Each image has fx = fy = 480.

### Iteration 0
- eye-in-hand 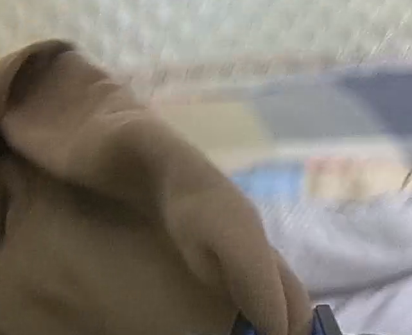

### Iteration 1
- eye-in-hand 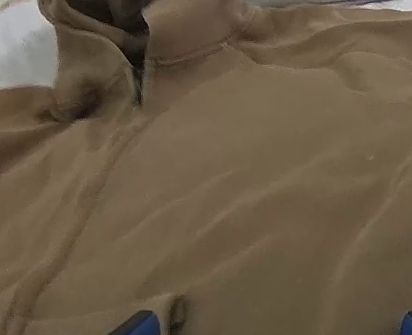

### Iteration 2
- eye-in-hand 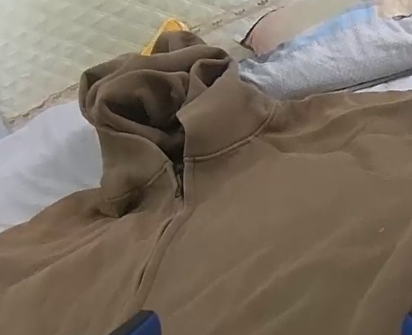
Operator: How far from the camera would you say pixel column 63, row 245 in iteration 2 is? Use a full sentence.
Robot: Relative to the camera, pixel column 63, row 245 in iteration 2 sits at a depth of 59.9 centimetres.
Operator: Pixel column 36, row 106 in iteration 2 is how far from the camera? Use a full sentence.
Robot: The z-distance from the camera to pixel column 36, row 106 in iteration 2 is 118.5 centimetres.
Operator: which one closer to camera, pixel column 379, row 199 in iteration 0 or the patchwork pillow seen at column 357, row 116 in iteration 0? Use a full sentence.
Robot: In the comparison between pixel column 379, row 199 in iteration 0 and the patchwork pillow seen at column 357, row 116 in iteration 0, the closer to the camera is pixel column 379, row 199 in iteration 0.
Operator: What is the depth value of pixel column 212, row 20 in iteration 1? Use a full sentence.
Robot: Pixel column 212, row 20 in iteration 1 appears at a camera distance of 48.2 centimetres.
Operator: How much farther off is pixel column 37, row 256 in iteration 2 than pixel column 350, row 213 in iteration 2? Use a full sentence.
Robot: The front-to-back separation from pixel column 350, row 213 in iteration 2 back to pixel column 37, row 256 in iteration 2 is 21.1 centimetres.
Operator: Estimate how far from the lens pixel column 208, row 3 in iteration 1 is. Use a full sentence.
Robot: Measured from the camera, pixel column 208, row 3 in iteration 1 is 49.0 centimetres away.
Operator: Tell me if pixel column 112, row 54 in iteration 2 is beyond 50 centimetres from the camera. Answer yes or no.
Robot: Yes
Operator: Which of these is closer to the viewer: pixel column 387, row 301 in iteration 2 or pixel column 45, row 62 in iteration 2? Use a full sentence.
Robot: Comparing how far pixel column 387, row 301 in iteration 2 and pixel column 45, row 62 in iteration 2 are from the camera, the nearer is pixel column 387, row 301 in iteration 2.
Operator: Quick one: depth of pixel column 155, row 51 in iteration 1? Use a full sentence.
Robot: The range from the camera to pixel column 155, row 51 in iteration 1 is 47.8 centimetres.
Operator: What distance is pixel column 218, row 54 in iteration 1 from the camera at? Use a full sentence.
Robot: The camera sees pixel column 218, row 54 in iteration 1 at a depth of 46.4 centimetres.
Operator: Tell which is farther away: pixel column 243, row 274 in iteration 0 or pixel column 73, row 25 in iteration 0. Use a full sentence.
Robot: As for pixel column 243, row 274 in iteration 0 and pixel column 73, row 25 in iteration 0, the farther away is pixel column 73, row 25 in iteration 0.
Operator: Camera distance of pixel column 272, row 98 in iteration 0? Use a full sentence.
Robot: Pixel column 272, row 98 in iteration 0 lies at roughly 70.2 centimetres from the camera.
